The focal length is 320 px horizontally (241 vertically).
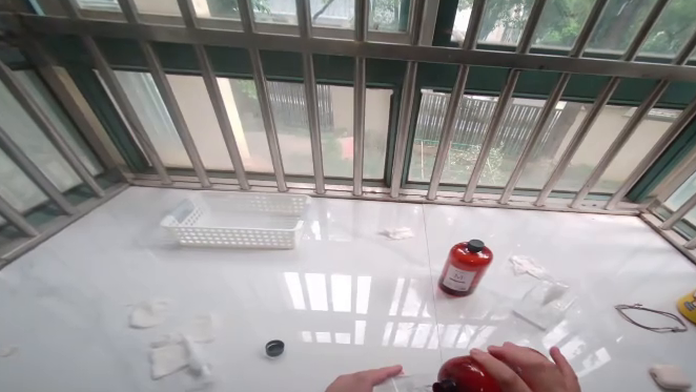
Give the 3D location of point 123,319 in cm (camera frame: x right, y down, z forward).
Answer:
(-35.2, 25.9, 51.8)

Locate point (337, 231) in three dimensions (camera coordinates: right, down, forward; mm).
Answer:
(-29, 142, 963)

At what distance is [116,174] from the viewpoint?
3.097 ft

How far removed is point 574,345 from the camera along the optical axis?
3.258 feet

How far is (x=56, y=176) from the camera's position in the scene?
1.743 metres

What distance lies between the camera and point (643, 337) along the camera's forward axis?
82.0 cm

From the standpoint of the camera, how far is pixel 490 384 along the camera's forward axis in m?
0.267

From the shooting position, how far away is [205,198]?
2.637 ft

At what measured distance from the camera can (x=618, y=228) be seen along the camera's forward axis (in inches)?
30.94

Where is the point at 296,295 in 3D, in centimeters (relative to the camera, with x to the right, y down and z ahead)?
(-20.6, 51.7, 124.1)

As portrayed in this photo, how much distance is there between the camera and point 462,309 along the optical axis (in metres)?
0.520

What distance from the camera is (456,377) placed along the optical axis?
0.929 ft
